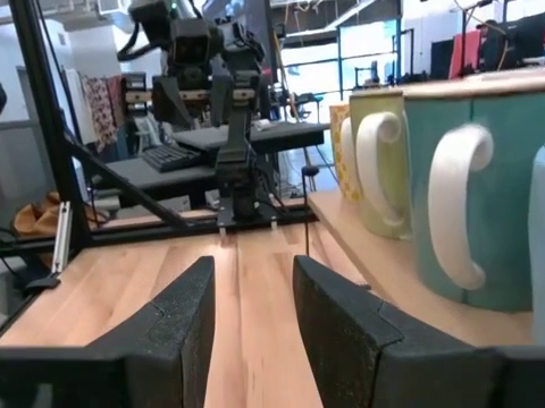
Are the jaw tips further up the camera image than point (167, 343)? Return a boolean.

True.

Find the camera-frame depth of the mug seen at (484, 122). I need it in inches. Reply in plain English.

6.7 inches.

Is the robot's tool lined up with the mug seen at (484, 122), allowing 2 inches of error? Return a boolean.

False

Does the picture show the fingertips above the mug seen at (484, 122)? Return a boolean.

False.

